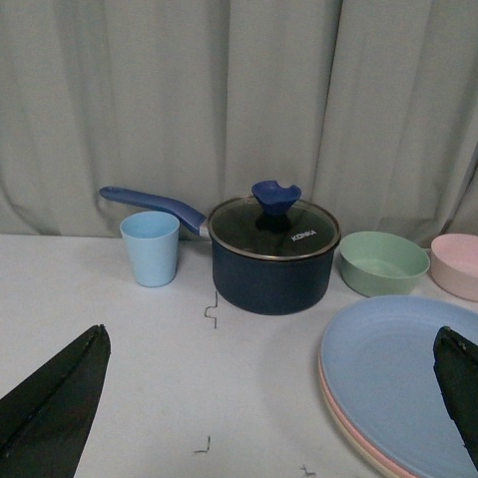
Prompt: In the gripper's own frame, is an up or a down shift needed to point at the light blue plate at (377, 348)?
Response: down

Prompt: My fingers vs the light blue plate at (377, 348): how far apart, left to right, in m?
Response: right 0.157

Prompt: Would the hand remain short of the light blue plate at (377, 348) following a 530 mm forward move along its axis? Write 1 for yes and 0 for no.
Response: 0

